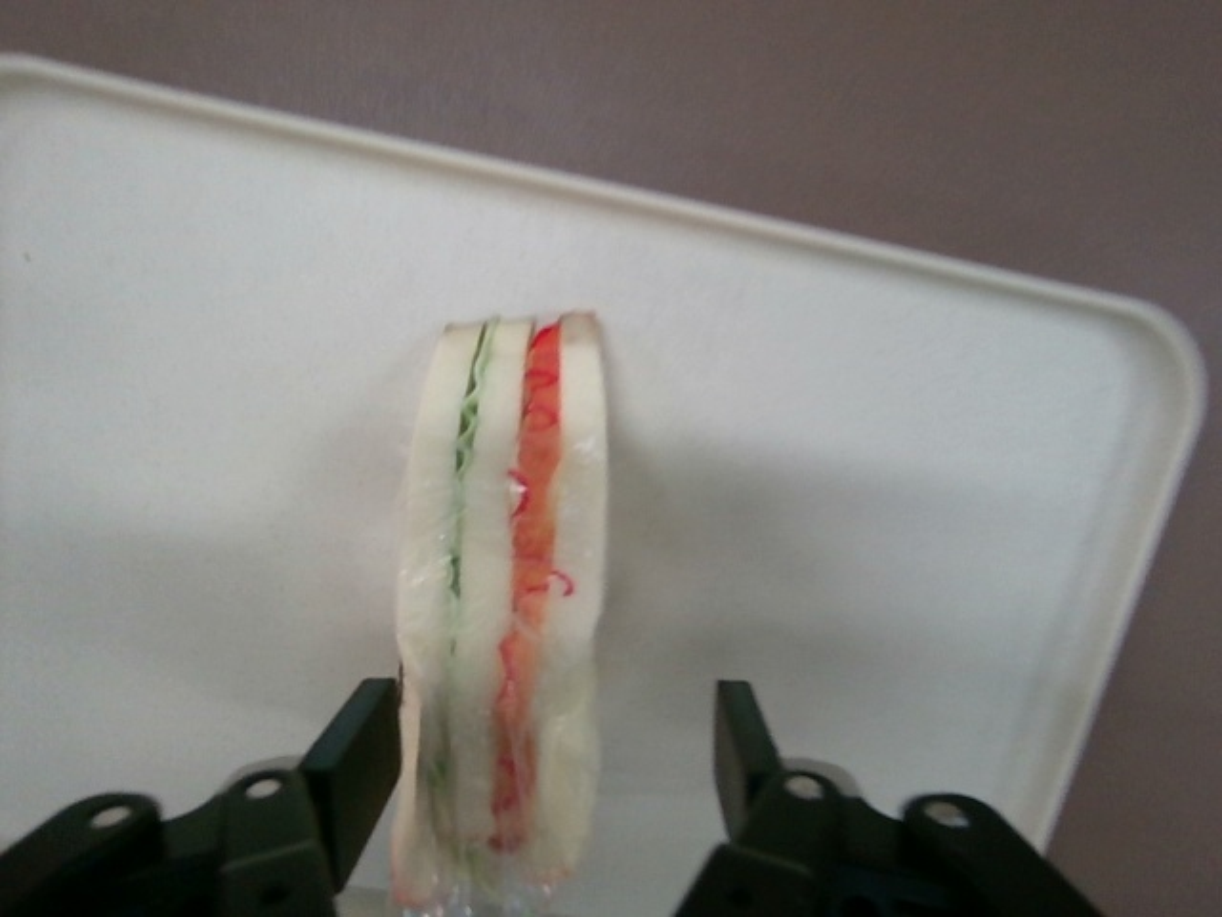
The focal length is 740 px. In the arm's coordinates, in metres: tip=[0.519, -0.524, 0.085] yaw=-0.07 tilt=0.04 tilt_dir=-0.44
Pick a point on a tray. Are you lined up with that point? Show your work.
Tray: at (230, 381)
Going straight down, the gripper lands at: (562, 682)
Error right in the picture ≈ -0.101 m
Error up in the picture ≈ 0.067 m
Picture right, in the arm's axes = (cos(yaw), sin(yaw)) = (cos(-0.07), sin(-0.07)) = (0.998, -0.070)
Picture up, in the arm's axes = (-sin(yaw), cos(yaw)) = (0.070, 0.998)
Move = error right × picture right + error up × picture up = -0.101 × (0.998, -0.070) + 0.067 × (0.070, 0.998) = (-0.096, 0.074) m
Goal = tip + move = (0.519, -0.524) + (-0.096, 0.074) = (0.423, -0.450) m
Distance to move = √((-0.096)² + 0.074²) = 0.121 m
Lined up (within 0.02 m)? 0.121 ≥ 0.02, so no
